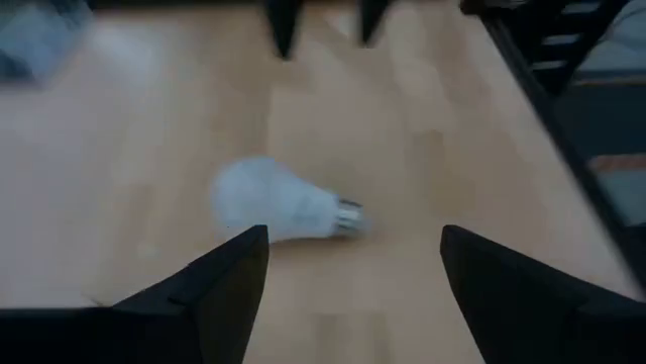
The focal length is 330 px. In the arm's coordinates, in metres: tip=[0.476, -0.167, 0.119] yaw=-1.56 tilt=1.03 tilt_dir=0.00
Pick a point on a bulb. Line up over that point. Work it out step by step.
Bulb: pixel (260, 196)
Spot straight below the gripper: (339, 334)
Error right in the picture ≈ -0.049 m
Error up in the picture ≈ 0.070 m
Picture right, in the arm's axes = (cos(yaw), sin(yaw)) = (cos(-1.56), sin(-1.56)) = (0.011, -1.000)
Picture up, in the arm's axes = (-sin(yaw), cos(yaw)) = (1.000, 0.011)
Move = error right · picture right + error up · picture up = -0.049 · (0.011, -1.000) + 0.070 · (1.000, 0.011) = (0.069, 0.050) m
New position = tip + move = (0.476, -0.167) + (0.069, 0.050) = (0.545, -0.117) m
Distance to move = √(0.069² + 0.050²) = 0.085 m
Lined up already (within 0.02 m)? 0.085 ≥ 0.02, so no
